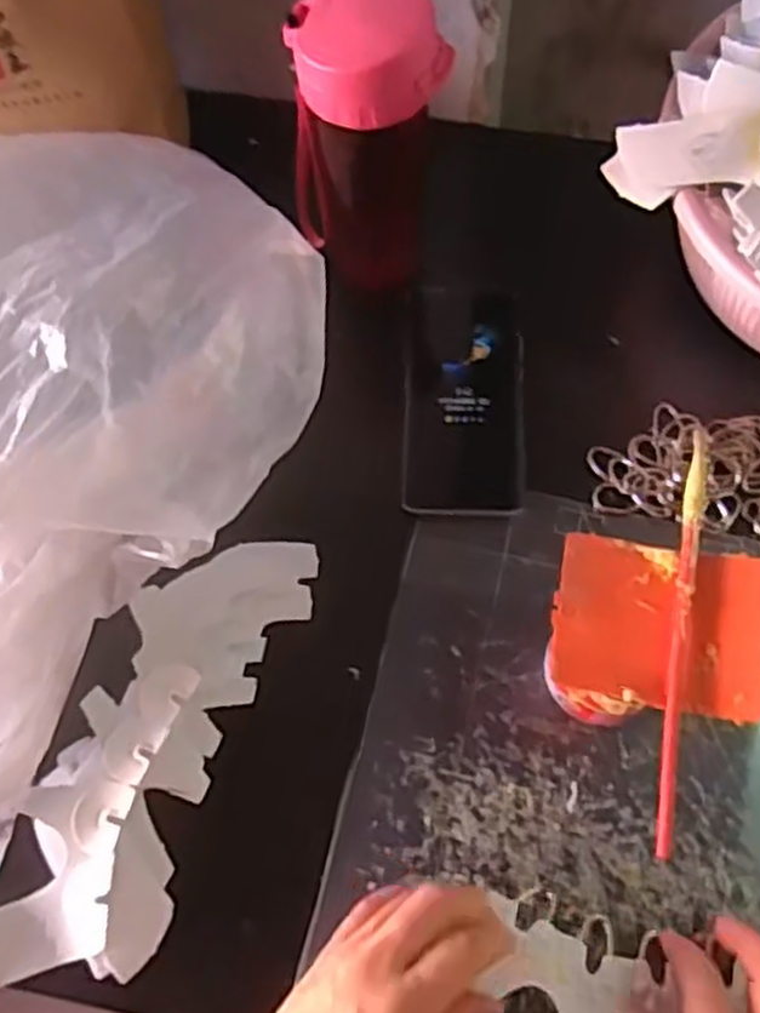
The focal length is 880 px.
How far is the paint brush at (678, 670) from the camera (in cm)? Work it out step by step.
Edges: (700, 427), (659, 859)
True size across the view: about 20.5 cm
Apparent size = sqrt((700 - 659)^2 + (859 - 427)^2) = 434 px
Depth = focal length * true size / apparent size = 880 * 20.5 / 434 = 41.6 cm
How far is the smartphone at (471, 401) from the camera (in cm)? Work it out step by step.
Edges: (461, 287), (460, 516)
True size across the view: about 14.3 cm
Apparent size = sqrt((461 - 460)^2 + (516 - 287)^2) = 229 px
Depth = focal length * true size / apparent size = 880 * 14.3 / 229 = 55.0 cm
